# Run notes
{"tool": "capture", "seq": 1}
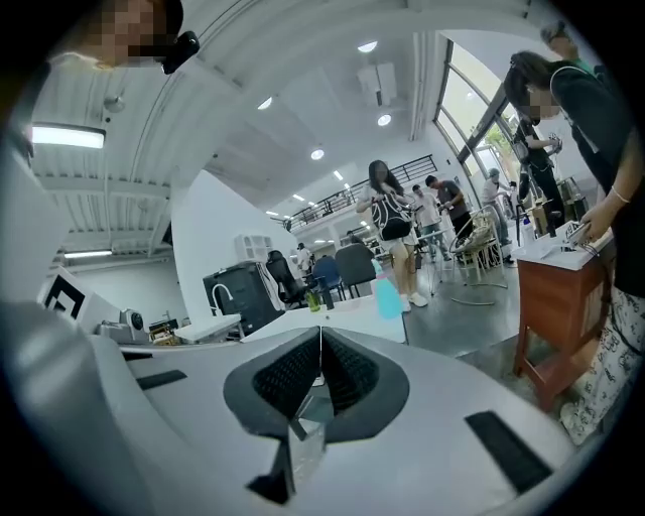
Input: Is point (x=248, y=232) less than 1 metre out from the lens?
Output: No.
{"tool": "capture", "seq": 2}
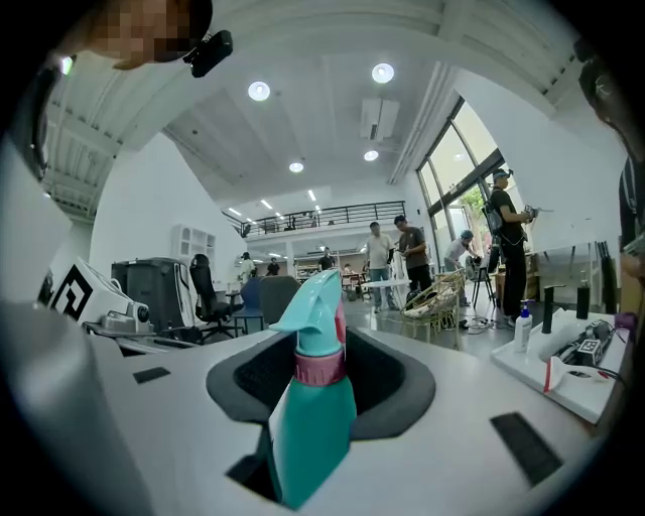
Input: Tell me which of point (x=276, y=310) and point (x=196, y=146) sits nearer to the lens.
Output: Point (x=276, y=310).
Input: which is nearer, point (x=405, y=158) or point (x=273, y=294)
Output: Point (x=273, y=294).
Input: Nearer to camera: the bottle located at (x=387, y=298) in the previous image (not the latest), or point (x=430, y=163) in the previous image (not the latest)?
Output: The bottle located at (x=387, y=298) in the previous image (not the latest).
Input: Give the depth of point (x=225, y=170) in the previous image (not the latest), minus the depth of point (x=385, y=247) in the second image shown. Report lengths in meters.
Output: 2.48 metres.
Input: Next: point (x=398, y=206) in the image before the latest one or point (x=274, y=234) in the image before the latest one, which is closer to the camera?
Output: Point (x=398, y=206) in the image before the latest one.
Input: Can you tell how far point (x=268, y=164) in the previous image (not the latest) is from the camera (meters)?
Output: 5.59 metres.
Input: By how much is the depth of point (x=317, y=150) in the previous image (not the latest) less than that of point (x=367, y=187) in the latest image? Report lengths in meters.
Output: 1.26 metres.
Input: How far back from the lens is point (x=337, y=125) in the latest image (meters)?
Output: 4.06 metres.
